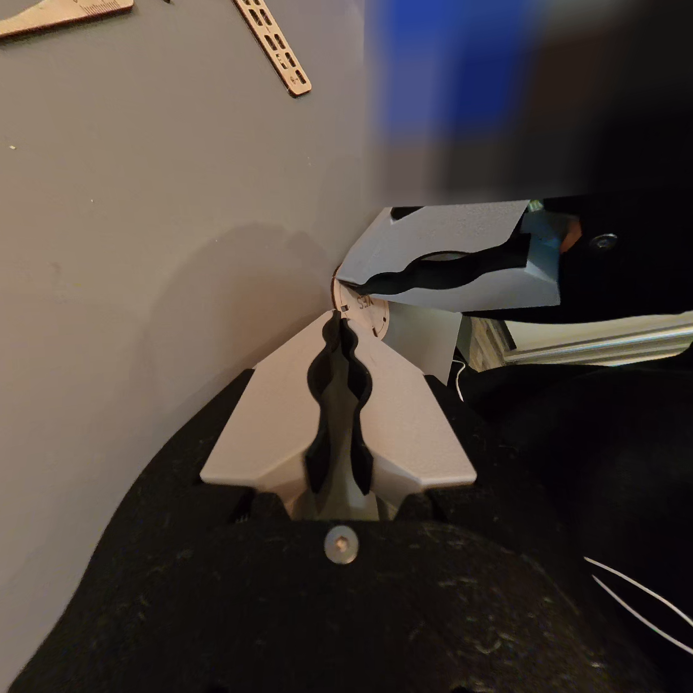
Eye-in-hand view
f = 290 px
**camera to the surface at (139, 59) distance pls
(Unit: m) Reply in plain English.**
Depth: 0.108 meters.

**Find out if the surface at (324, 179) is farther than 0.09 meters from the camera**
Yes

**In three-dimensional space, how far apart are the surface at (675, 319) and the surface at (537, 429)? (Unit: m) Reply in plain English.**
It's about 2.978 meters.

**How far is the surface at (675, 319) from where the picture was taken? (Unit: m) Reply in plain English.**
Somewhere near 2.138 meters.

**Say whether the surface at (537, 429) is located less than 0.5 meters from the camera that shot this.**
Yes

